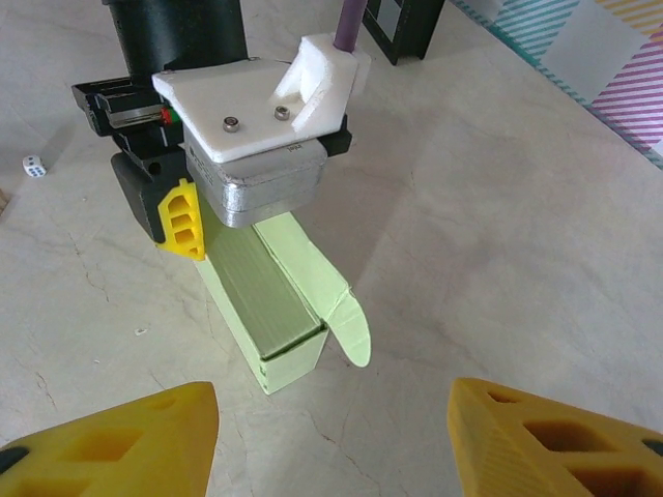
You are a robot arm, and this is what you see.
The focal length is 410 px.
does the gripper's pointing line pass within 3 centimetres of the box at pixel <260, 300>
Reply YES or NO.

NO

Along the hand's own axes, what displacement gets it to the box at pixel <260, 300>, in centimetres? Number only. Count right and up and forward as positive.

-3.9, -5.2, 12.1

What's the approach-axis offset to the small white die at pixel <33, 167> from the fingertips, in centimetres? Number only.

27.8

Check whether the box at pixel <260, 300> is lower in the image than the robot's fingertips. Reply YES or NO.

NO

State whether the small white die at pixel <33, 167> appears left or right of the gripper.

left

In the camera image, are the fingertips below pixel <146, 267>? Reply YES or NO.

YES

